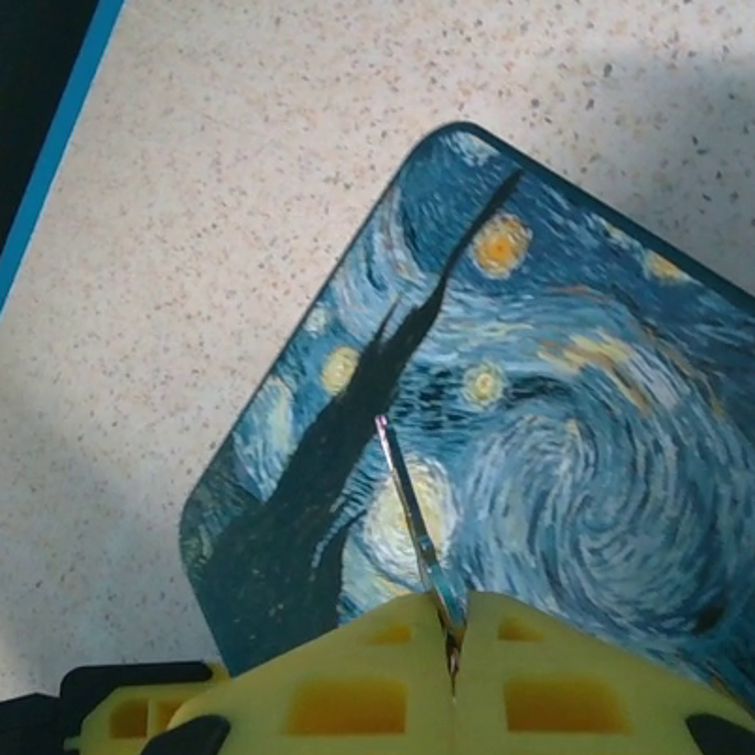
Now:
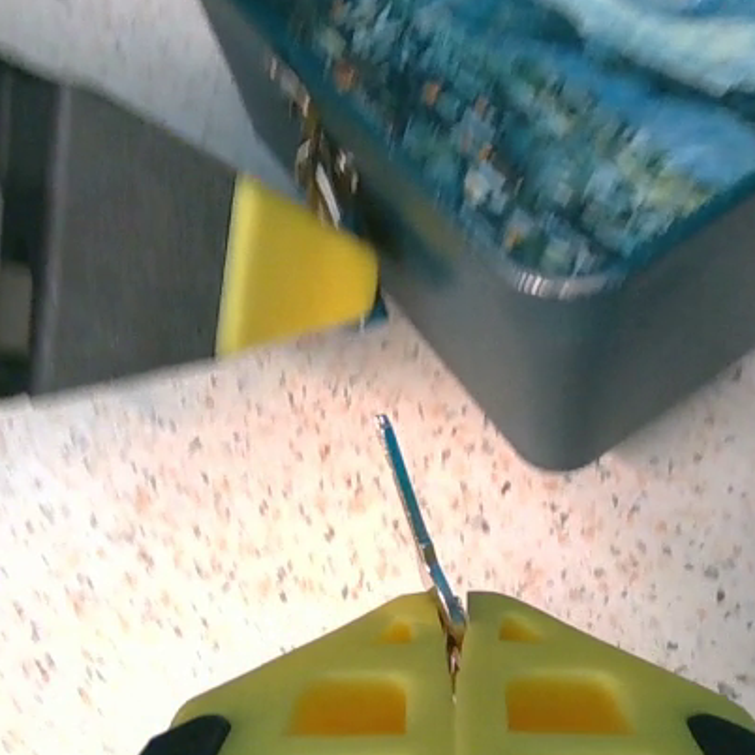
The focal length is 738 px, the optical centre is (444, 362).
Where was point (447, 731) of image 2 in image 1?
on the gripper
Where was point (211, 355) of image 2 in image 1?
out of view
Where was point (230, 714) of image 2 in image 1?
on the gripper
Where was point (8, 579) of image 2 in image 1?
out of view
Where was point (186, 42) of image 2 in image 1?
[255, 327]
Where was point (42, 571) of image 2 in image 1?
out of view
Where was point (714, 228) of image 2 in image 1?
out of view
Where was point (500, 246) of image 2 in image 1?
out of view
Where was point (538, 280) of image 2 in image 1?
out of view
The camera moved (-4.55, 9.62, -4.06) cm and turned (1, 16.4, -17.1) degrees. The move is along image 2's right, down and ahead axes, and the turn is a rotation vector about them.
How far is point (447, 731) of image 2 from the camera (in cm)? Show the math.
In image 1: it moves with the camera, so can't triangulate
Depth ~ 6.2 cm
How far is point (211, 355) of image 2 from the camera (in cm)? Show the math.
In image 1: out of view, so can't triangulate
Depth ~ 14.3 cm
